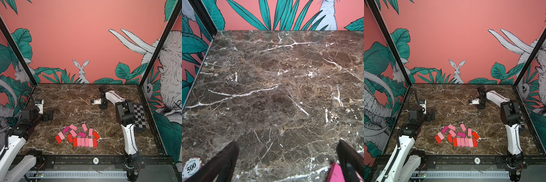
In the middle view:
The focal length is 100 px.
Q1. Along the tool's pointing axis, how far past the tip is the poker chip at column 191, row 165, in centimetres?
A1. 7.2

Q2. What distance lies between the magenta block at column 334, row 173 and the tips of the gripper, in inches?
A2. 8.4

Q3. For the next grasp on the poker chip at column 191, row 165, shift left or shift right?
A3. left

